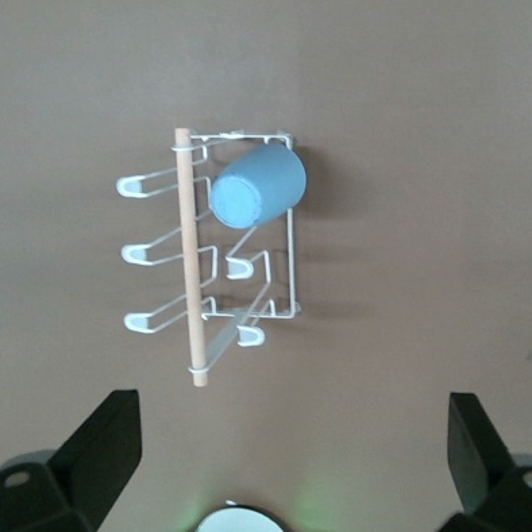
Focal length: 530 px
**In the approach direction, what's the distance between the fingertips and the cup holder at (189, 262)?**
12.9 in

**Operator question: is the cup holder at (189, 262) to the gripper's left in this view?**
yes

